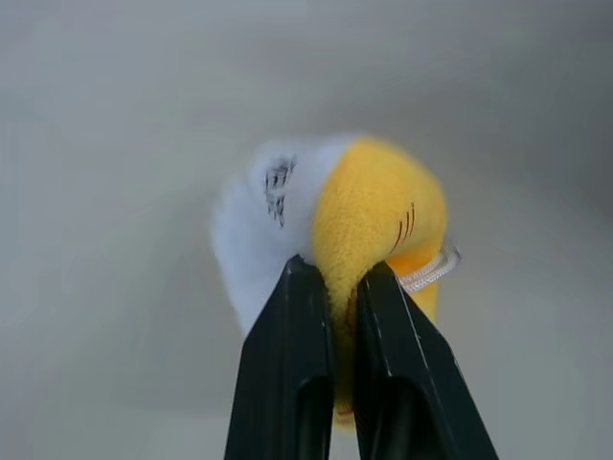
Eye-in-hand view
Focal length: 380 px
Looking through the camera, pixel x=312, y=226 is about 8.0 cm away.
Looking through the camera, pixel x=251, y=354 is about 6.3 cm away.
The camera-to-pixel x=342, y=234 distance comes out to 7.6 cm.
